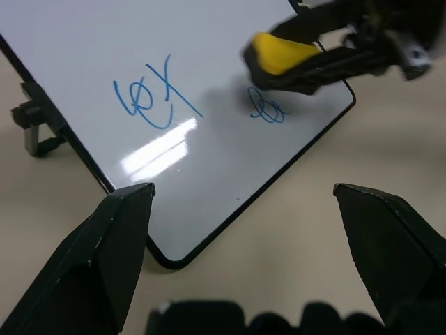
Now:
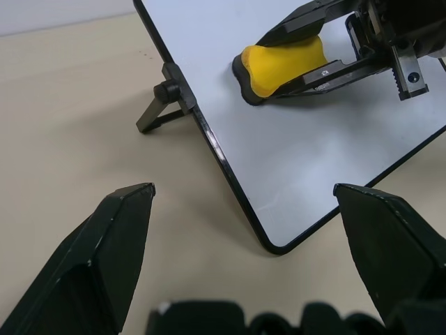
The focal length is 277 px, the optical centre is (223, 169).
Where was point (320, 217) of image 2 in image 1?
[217, 223]
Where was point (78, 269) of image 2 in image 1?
on the gripper
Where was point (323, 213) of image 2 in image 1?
[220, 219]
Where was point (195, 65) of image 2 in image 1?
[63, 82]
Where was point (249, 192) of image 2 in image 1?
hidden
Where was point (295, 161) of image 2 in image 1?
[186, 171]
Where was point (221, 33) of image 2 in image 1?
[92, 46]
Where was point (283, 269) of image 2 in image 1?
[180, 283]
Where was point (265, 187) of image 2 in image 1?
[153, 202]
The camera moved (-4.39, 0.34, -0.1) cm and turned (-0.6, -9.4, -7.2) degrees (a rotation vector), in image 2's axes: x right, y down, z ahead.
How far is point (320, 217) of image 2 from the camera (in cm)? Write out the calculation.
Match in image 1: (217, 223)
Lens distortion: small
Without the rotation = (217, 223) rotated by (0.6, 9.4, 7.2) degrees = (256, 222)
Parallax in x = 256 − 320 = -64 px
Pixels from centre = 256 − 223 = 33 px
Depth = (focal length × move right − pixels from centre × move ahead) ÷ parallax = (277 × (-4.39) − 33 × (-0.1)) ÷ (-64) = (-1216.03 − (-3.3)) ÷ (-64) = -1212.73 ÷ (-64) = 18.9 cm
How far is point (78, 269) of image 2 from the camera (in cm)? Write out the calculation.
Match in image 1: it moves with the camera, so can't triangulate
Depth by eye ≈ 5.9 cm
